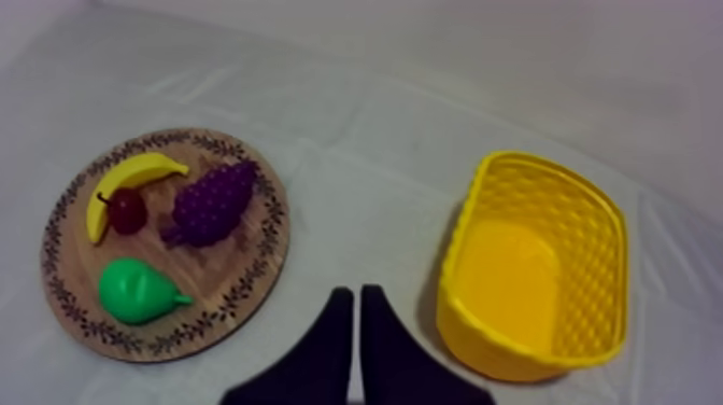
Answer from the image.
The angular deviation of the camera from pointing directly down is 36 degrees.
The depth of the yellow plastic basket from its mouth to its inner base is 107 mm.
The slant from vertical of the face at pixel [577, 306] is 18 degrees.
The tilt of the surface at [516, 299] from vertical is 89 degrees.
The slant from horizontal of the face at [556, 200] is 83 degrees.
